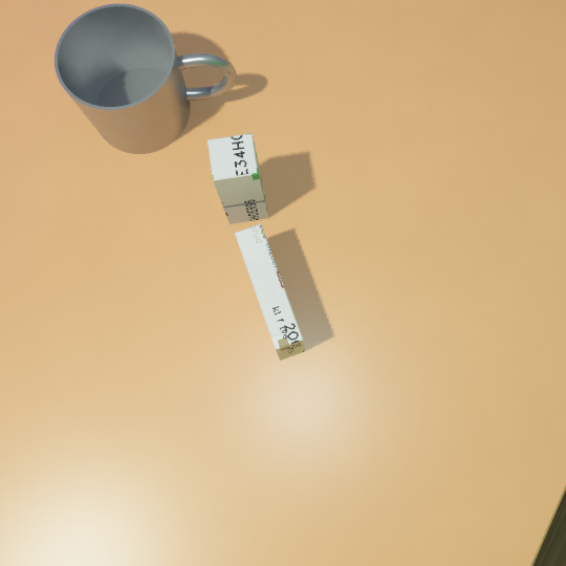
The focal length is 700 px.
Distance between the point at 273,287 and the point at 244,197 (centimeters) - 7 centimetres
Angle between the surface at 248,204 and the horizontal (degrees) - 90 degrees
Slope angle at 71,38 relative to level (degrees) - 88 degrees
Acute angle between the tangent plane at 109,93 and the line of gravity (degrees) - 90 degrees
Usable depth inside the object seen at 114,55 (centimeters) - 8 centimetres
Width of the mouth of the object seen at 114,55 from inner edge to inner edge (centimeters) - 8 centimetres
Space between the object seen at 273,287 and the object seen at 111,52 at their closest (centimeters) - 11 centimetres
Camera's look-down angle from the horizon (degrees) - 75 degrees
